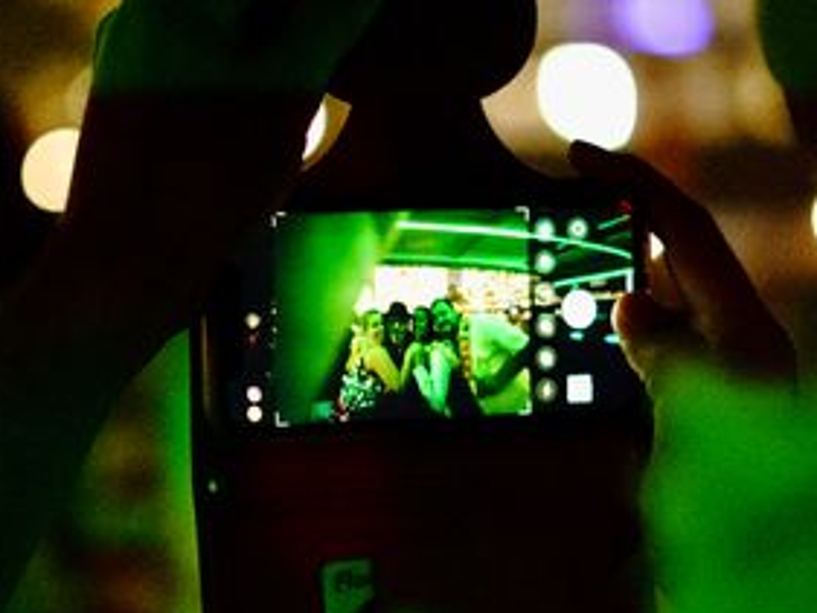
Checking: how far is the phone screen from my camera right now? Give it in cm. Return JSON.
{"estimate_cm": 79.9}
The spot at (184, 50): more than 50 cm from the lens or not? Return JSON.
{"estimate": true}
Tell me how far into the scene the spot at (4, 376) sits, measured from the camera. Give it in cm. Return JSON.
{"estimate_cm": 57.0}
Estimate the distance from the camera to the spot at (114, 213). Give it in cm. Return JSON.
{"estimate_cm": 59.5}
I'd like the distance from the camera to the spot at (184, 108). Give it in cm. Return JSON.
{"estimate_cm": 61.2}
